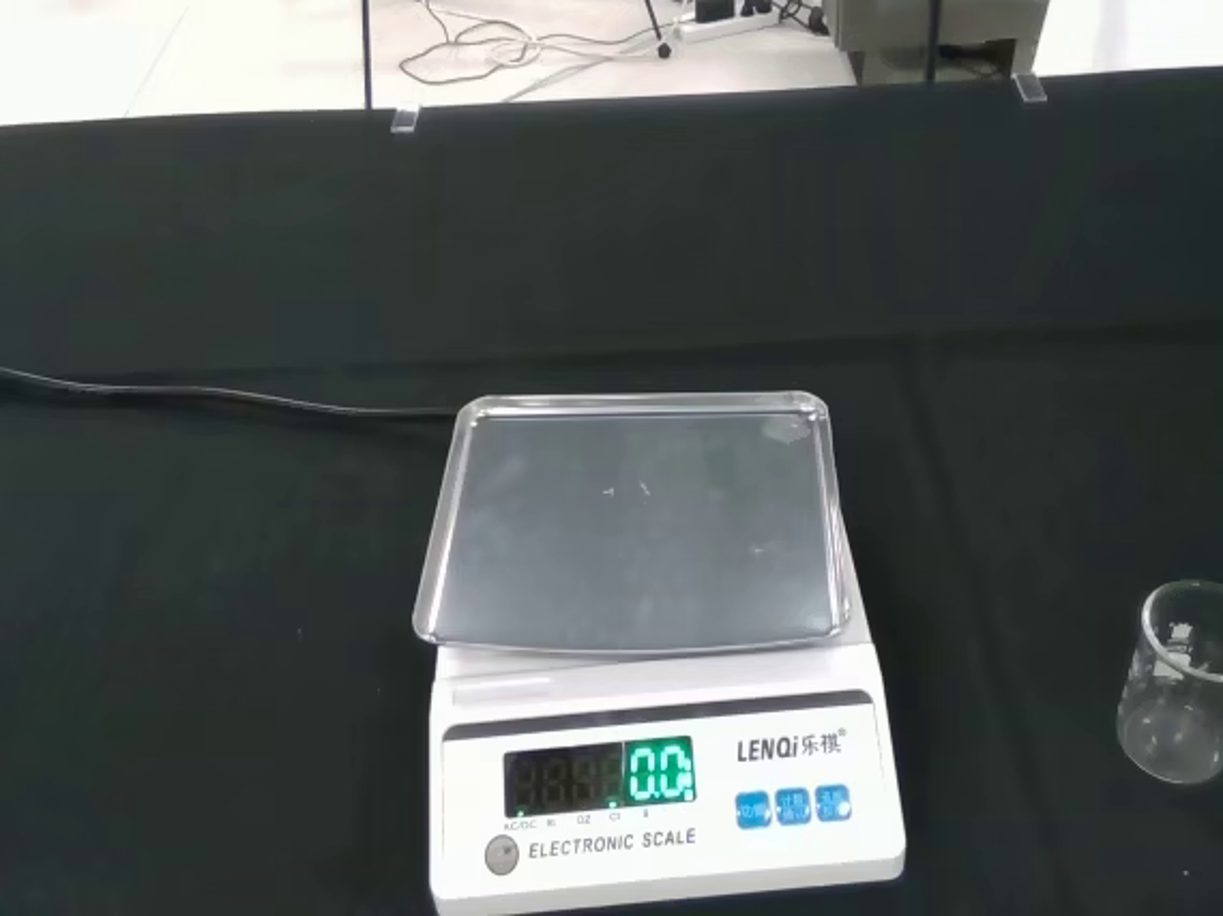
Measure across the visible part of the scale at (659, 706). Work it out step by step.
Actual span ≈ 18.1 cm
Opposite edges: (438, 659), (866, 633)
Apparent span = √((866 - 438)² + (659 - 633)²) = 429 px
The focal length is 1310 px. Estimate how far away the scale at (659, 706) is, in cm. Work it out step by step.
Depth = focal length × actual span / apparent span = 1310 × 18.1 / 429 = 55.3 cm
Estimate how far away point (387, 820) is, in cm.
55.8
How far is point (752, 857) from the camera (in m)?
0.514
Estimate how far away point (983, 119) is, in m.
1.026
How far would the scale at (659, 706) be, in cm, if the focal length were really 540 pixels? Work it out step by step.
Depth = focal length × actual span / apparent span = 540 × 18.1 / 429 = 22.8 cm
